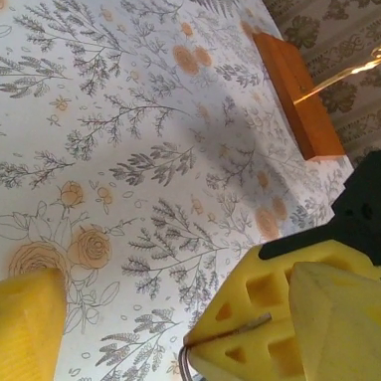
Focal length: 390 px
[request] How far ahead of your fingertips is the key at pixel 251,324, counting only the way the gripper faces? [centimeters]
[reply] 1.4 cm
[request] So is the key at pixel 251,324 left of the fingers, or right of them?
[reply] right
